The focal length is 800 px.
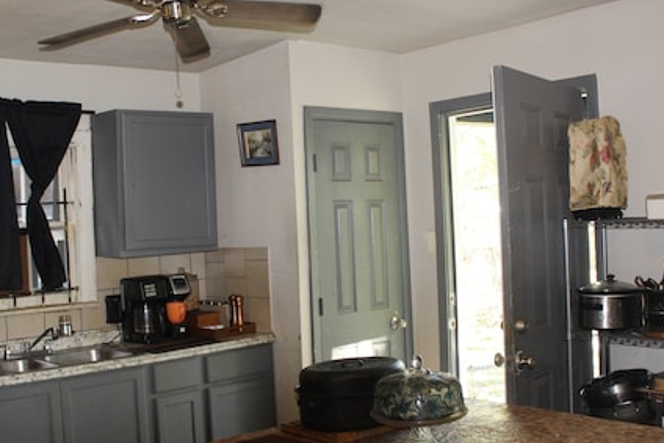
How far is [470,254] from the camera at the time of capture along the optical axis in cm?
635

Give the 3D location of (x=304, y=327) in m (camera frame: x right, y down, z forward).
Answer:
(-0.15, 0.59, 4.48)

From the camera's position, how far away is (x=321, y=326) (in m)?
4.52

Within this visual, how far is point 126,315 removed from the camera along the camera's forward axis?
4722 millimetres

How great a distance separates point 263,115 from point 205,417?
1.74m

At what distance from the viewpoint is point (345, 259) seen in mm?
4651

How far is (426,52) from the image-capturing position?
481cm

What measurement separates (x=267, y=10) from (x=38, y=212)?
85.7 inches

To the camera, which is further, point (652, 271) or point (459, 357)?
point (459, 357)

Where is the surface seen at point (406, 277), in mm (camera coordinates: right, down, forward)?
(454, 345, 4948)

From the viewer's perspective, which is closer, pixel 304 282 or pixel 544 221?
pixel 544 221

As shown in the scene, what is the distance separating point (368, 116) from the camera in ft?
15.7

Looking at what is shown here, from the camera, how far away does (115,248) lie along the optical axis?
4580 mm

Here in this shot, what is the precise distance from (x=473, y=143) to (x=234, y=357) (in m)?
2.83

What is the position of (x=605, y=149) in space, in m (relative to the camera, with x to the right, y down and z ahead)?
(1.23, -0.33, 3.68)

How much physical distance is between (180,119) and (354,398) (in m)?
2.71

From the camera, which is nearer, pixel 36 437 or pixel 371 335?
pixel 36 437

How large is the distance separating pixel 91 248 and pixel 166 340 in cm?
72

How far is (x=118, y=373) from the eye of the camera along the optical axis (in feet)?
13.6

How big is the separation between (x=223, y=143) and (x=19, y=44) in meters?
1.34

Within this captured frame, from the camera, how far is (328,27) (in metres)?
4.17
